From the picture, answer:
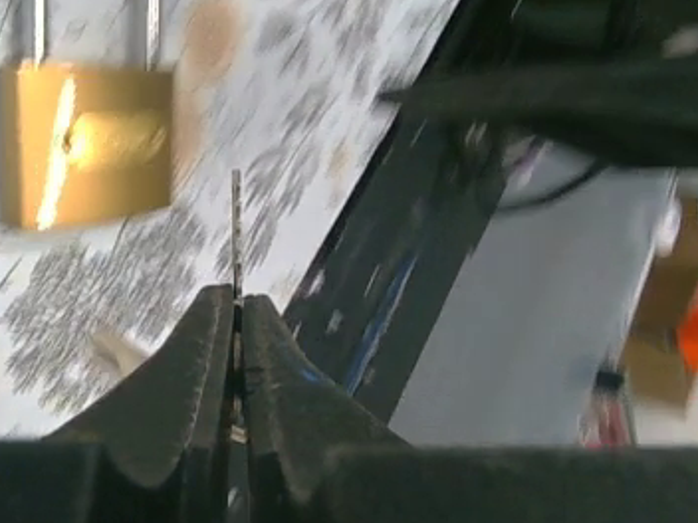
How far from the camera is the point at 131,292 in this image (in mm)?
251

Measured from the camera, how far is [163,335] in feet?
0.878

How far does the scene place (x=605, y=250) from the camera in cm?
76.8

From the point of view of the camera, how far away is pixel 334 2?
318mm

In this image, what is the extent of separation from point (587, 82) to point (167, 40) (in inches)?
5.62

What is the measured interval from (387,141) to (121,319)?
0.580 ft

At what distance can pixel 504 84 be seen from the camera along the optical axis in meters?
0.155

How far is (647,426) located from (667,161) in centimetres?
231.4

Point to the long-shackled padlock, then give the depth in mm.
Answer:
(86, 137), 204 mm

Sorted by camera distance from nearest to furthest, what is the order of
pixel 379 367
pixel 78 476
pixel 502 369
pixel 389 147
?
1. pixel 78 476
2. pixel 389 147
3. pixel 379 367
4. pixel 502 369

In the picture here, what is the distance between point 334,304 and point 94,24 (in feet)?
0.612

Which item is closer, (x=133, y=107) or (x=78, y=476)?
(x=78, y=476)

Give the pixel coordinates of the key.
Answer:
(236, 236)

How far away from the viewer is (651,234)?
36.39 inches

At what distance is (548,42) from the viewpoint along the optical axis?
0.448 meters

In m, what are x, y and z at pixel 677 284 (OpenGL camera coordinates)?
(0.852, -0.056, -2.171)

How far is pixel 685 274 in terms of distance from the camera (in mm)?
2179

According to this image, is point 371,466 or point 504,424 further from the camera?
point 504,424

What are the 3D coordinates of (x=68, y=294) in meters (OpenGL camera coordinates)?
(-0.085, -0.010, -0.228)
